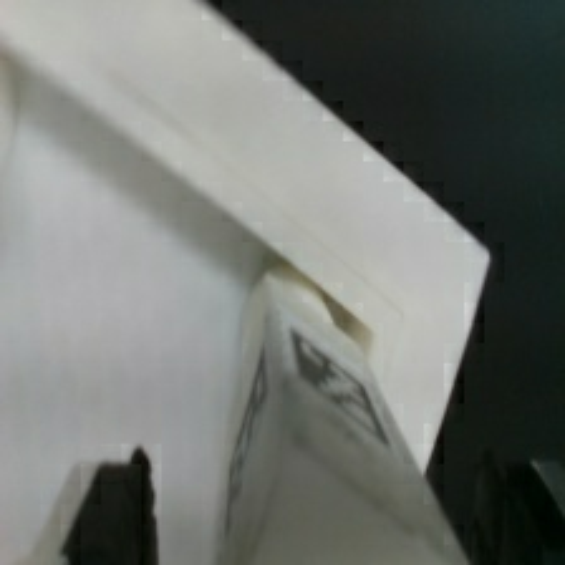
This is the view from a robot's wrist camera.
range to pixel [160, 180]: 5 in.
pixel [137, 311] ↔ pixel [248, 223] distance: 2 in.
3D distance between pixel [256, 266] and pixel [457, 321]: 3 in.
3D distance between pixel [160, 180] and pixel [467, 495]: 5 in.
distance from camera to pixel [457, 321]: 5 in.
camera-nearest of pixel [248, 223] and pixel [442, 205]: Pixel [248, 223].
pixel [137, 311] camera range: 6 in.
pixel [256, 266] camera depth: 6 in.
